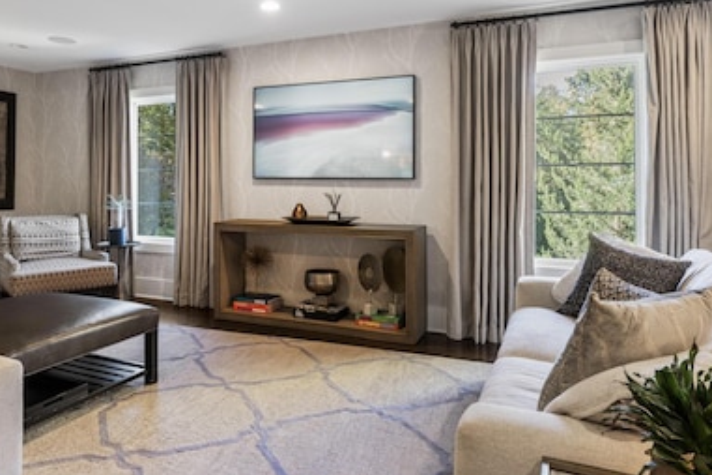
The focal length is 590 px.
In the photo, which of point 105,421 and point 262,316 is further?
point 262,316

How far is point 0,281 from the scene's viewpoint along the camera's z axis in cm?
446

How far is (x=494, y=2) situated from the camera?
163 inches

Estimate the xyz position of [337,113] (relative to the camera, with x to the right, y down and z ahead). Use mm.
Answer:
(-169, -1000, 4818)

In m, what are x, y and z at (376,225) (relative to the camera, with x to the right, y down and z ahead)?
(0.14, -0.09, 4.63)

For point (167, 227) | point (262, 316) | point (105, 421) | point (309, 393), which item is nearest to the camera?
point (105, 421)

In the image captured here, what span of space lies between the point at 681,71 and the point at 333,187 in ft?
8.11

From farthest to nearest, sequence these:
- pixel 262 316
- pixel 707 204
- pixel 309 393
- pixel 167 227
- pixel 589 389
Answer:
pixel 167 227
pixel 262 316
pixel 707 204
pixel 309 393
pixel 589 389

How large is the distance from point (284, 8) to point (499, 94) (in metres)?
1.61

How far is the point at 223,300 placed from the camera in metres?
4.79

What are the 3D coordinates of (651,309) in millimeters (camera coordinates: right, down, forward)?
(704, 177, 1491)

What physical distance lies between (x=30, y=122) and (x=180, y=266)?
2443 millimetres

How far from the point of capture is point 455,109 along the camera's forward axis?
441cm

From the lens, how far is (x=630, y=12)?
412cm

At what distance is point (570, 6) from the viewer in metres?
4.19

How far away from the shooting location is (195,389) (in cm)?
309

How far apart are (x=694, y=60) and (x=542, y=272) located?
63.2 inches

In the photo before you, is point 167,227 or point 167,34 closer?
point 167,34

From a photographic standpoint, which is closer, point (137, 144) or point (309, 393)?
point (309, 393)

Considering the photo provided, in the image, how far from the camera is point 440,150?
180 inches

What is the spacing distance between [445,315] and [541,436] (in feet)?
10.9

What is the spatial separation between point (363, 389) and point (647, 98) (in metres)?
2.64

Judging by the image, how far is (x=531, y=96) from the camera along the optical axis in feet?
13.9
